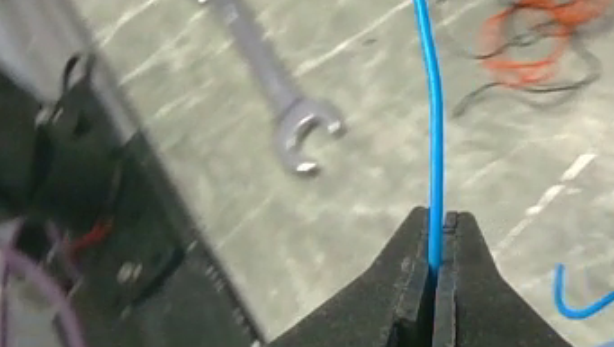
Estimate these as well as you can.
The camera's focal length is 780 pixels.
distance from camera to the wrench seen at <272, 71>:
55 centimetres
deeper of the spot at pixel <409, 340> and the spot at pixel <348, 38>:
the spot at pixel <348, 38>
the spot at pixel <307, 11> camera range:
56 centimetres
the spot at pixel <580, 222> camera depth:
39 centimetres
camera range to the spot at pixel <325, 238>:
49 centimetres
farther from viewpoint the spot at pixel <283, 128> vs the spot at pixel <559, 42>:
the spot at pixel <283, 128>
